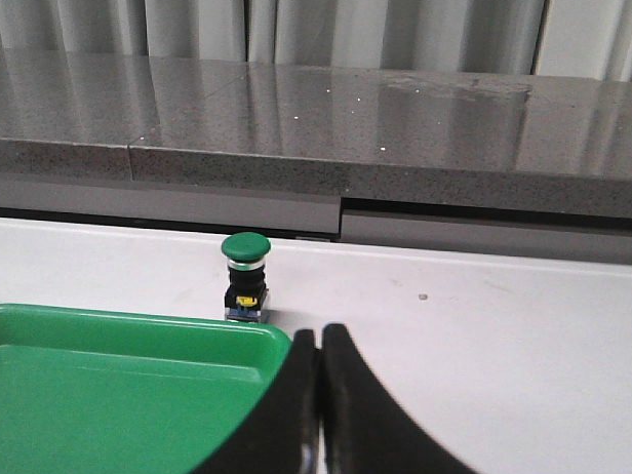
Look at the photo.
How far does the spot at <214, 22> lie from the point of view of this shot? ~0.980 m
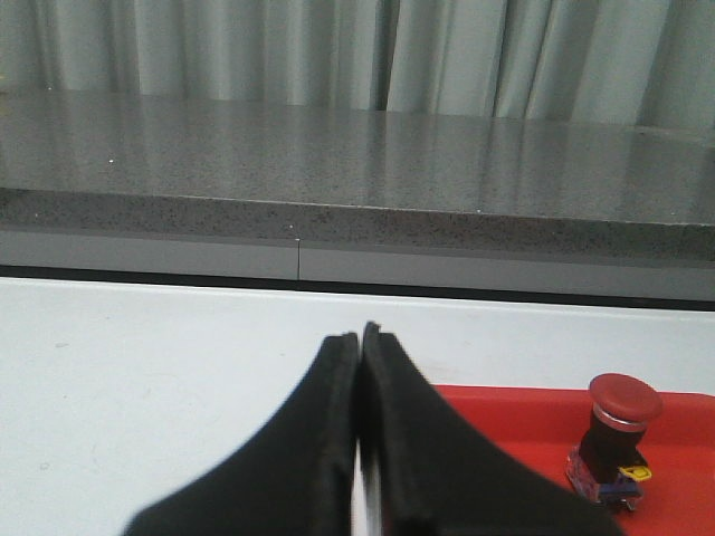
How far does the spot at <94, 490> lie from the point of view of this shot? ~0.327 m
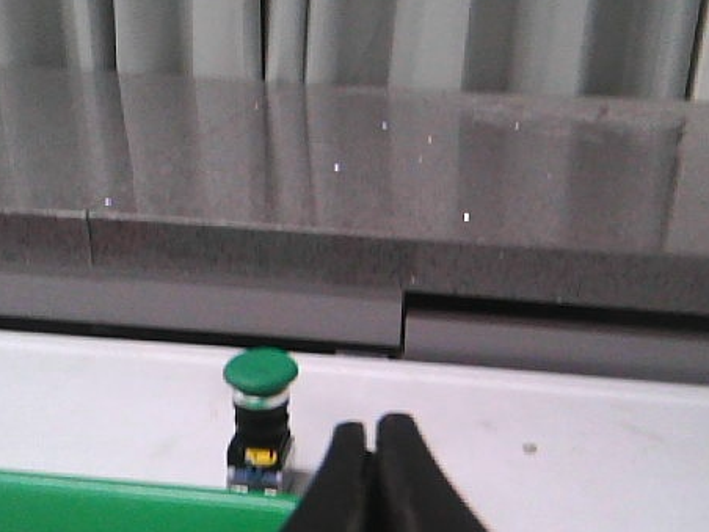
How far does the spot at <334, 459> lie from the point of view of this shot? ~0.098 m
